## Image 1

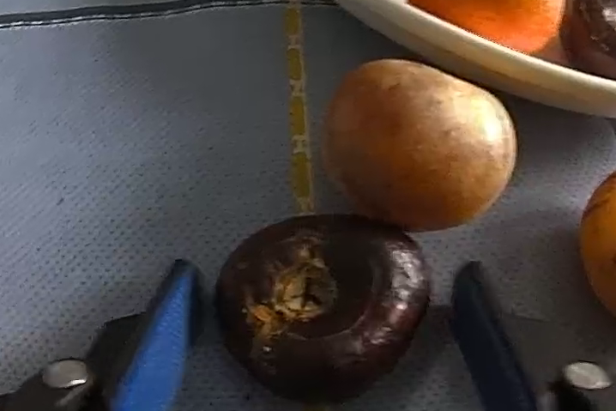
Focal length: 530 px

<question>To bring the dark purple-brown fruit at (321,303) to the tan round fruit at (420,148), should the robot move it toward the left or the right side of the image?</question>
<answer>right</answer>
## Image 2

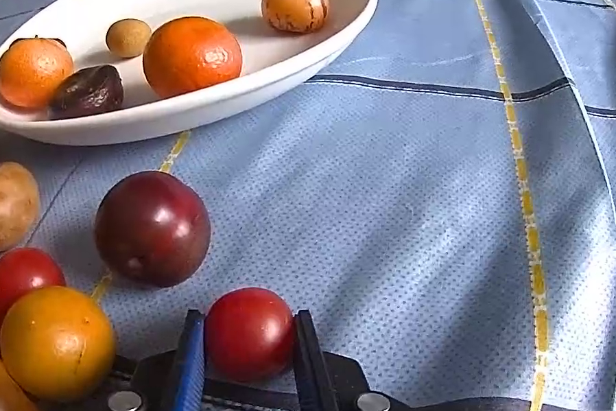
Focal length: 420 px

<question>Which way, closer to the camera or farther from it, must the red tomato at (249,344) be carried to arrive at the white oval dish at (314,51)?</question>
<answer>farther</answer>
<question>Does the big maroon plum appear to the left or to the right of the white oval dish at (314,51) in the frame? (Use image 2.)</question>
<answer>left</answer>
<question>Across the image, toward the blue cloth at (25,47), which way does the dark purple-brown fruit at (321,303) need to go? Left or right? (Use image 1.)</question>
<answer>left</answer>
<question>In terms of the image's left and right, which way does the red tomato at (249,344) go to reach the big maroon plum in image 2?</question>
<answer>left</answer>
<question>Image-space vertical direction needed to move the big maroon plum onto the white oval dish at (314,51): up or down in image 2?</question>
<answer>up</answer>
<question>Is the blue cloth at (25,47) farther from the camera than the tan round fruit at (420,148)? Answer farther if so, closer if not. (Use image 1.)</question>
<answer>farther</answer>
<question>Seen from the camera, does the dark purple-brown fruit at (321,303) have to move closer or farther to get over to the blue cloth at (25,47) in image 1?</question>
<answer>farther</answer>
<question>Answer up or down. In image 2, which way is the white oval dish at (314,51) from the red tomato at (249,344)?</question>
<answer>up</answer>
